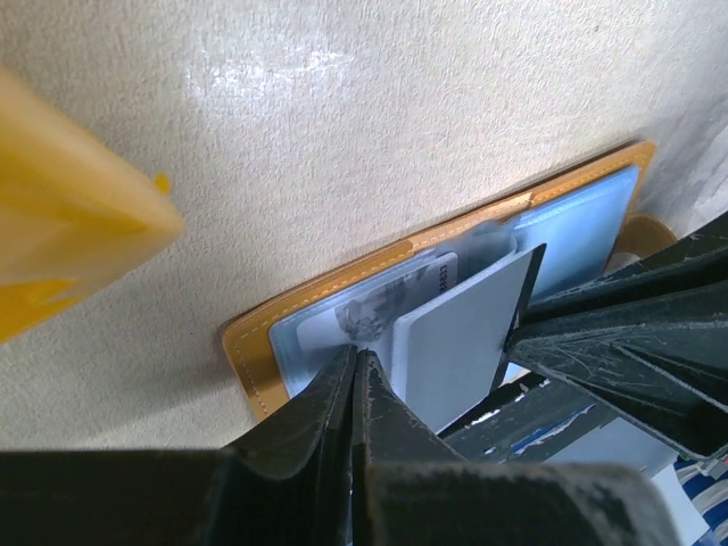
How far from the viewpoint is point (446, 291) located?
145mm

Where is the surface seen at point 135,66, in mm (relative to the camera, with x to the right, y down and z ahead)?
(-37, -34, 81)

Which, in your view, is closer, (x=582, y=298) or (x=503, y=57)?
(x=503, y=57)

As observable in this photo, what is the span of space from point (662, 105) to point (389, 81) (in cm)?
11.8

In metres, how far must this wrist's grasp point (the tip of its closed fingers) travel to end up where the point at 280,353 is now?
0.025

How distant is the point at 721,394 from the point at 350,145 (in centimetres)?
14.8

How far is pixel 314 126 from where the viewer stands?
0.104 m

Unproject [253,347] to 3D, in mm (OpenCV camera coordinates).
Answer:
(-29, 19, 128)

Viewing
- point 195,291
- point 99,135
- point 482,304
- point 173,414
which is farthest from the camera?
point 482,304

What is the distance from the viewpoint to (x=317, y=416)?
0.296ft

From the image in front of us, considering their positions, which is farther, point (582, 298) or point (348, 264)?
point (582, 298)

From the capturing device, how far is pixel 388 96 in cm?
10.9

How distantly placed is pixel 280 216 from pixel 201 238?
0.018 m

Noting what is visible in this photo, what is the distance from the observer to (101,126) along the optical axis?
0.275 feet

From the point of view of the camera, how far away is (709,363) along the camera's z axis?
0.159 metres

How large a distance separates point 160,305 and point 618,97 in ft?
0.481

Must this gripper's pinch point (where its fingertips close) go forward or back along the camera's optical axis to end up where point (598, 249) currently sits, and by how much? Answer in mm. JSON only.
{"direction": "forward", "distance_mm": 40}

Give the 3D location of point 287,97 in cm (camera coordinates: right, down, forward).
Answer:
(-1.5, -3.5, 9.7)

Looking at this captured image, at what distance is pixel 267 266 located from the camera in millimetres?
120

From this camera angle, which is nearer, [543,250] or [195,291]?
[195,291]

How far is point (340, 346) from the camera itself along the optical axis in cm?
14.3

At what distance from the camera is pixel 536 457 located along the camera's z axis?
32.8 cm

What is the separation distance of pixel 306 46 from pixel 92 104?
0.039 metres

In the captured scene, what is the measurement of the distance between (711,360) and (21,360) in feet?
0.642

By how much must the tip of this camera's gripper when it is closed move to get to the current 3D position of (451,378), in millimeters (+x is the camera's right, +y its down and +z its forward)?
(34, 12, 26)

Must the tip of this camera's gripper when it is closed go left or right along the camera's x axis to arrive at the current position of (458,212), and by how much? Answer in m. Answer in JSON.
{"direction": "right", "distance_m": 0.031}

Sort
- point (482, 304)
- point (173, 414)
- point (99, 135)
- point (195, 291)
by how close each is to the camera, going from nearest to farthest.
point (99, 135)
point (195, 291)
point (173, 414)
point (482, 304)
